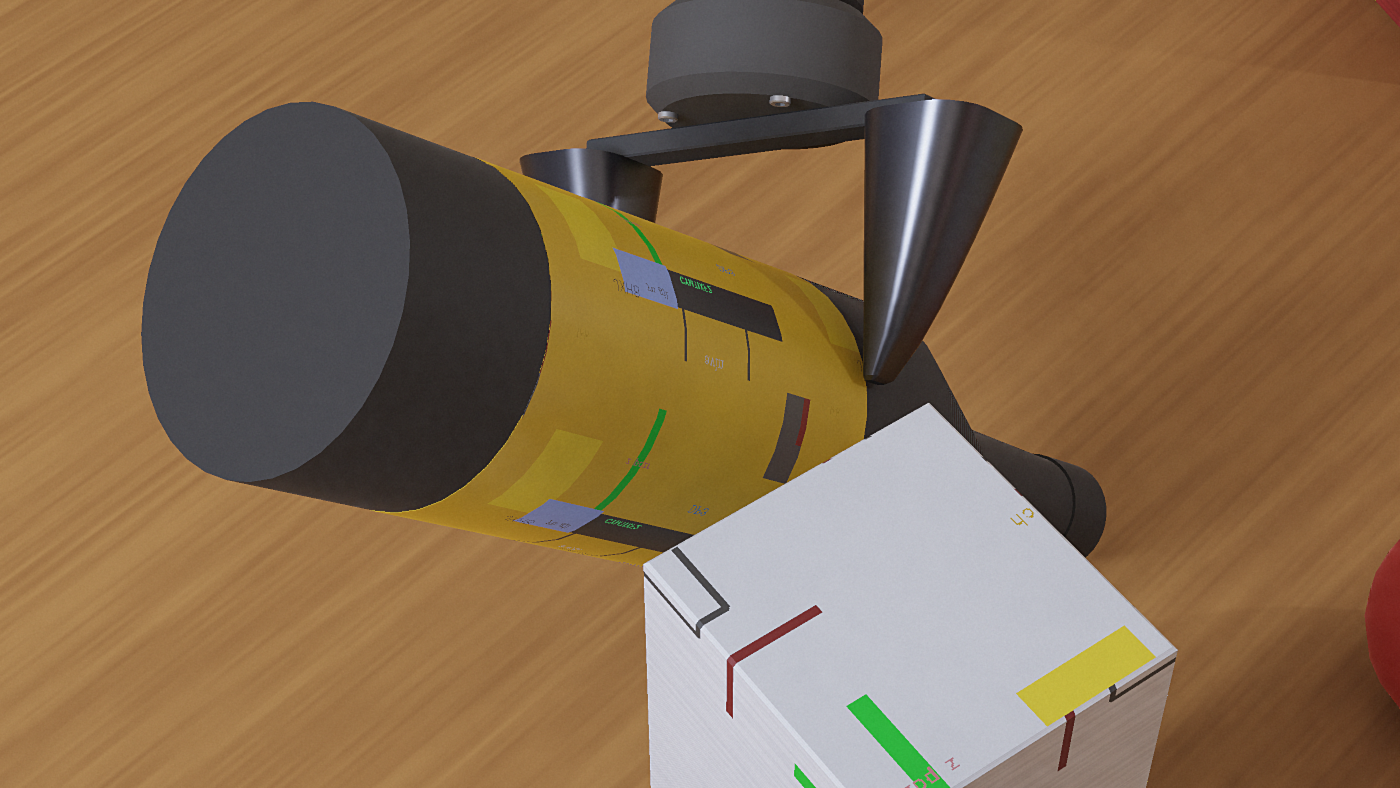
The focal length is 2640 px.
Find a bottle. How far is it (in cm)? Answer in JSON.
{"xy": [505, 350], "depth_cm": 51.4}
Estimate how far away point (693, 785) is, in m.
0.555
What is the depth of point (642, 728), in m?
0.726
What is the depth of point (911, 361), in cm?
63.1
